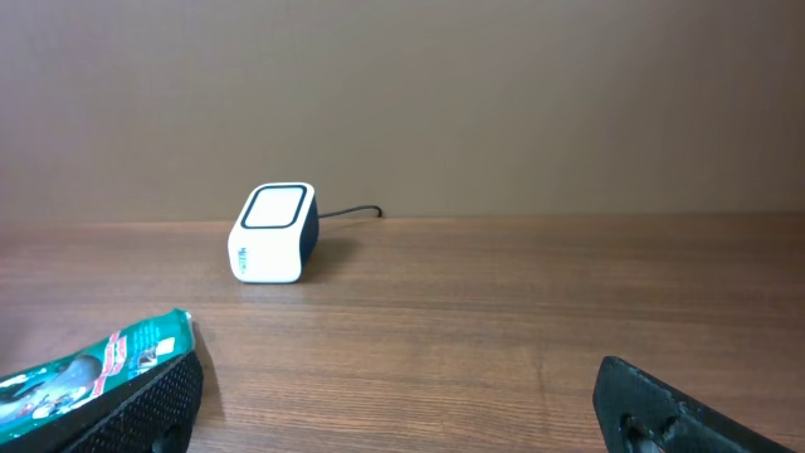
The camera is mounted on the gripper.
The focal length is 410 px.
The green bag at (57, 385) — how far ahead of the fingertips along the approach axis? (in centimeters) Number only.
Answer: 16.8
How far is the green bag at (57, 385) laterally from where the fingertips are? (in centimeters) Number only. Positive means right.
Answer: -27.6
